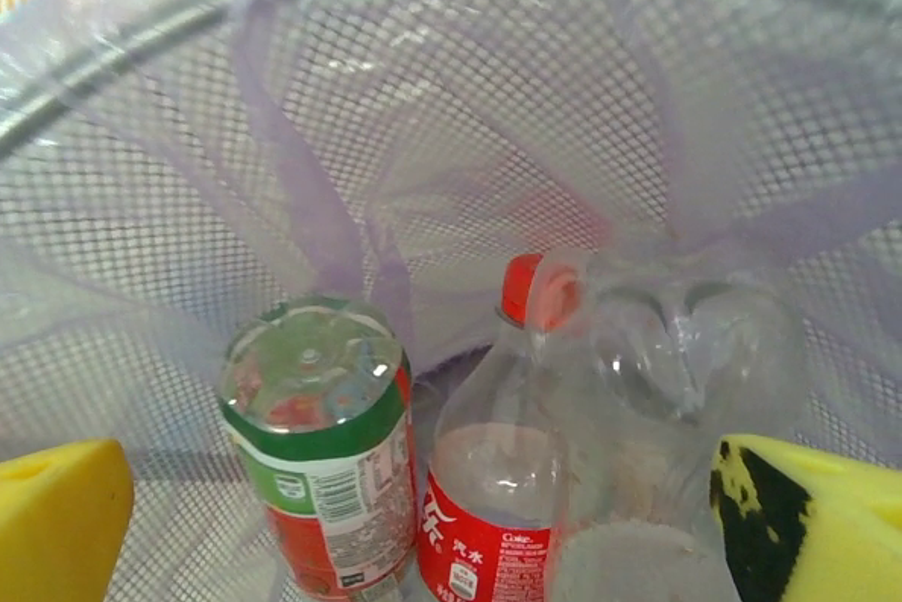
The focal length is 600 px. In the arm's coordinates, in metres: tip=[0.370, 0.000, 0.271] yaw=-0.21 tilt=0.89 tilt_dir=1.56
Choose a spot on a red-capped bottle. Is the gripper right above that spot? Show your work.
Red-capped bottle: pixel (494, 484)
Spot straight below the gripper: (509, 486)
Error right in the picture: about -0.005 m
Error up in the picture: about 0.001 m
Picture right, in the arm's axes = (cos(yaw), sin(yaw)) = (cos(-0.21), sin(-0.21)) = (0.978, -0.208)
Picture up, in the arm's axes = (-sin(yaw), cos(yaw)) = (0.208, 0.978)
Move = error right * picture right + error up * picture up = -0.005 * (0.978, -0.208) + 0.001 * (0.208, 0.978) = (-0.005, 0.002) m
Target = tip + move = (0.370, 0.000) + (-0.005, 0.002) = (0.365, 0.002) m
Distance to move = sqrt((-0.005)^2 + 0.002^2) = 0.005 m
Lined up (within 0.02 m)? 0.005 < 0.02, so yes
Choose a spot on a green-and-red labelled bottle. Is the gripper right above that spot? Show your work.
Green-and-red labelled bottle: pixel (325, 462)
Spot straight below the gripper: (509, 486)
Error right in the picture: about -0.049 m
Error up in the picture: about 0.007 m
Picture right, in the arm's axes = (cos(yaw), sin(yaw)) = (cos(-0.21), sin(-0.21)) = (0.978, -0.208)
Picture up, in the arm's axes = (-sin(yaw), cos(yaw)) = (0.208, 0.978)
Move = error right * picture right + error up * picture up = -0.049 * (0.978, -0.208) + 0.007 * (0.208, 0.978) = (-0.046, 0.017) m
Target = tip + move = (0.370, 0.000) + (-0.046, 0.017) = (0.324, 0.017) m
Distance to move = sqrt((-0.046)^2 + 0.017^2) = 0.049 m
Lined up (within 0.02 m)? 0.049 >= 0.02, so no
